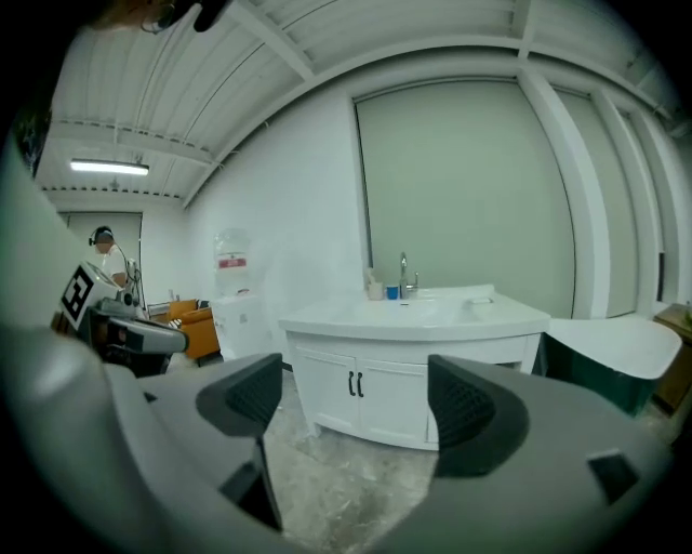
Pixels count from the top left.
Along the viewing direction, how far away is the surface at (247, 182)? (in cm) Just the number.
152.6
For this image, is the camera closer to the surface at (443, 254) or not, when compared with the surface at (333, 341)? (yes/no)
no
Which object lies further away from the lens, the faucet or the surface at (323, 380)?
faucet
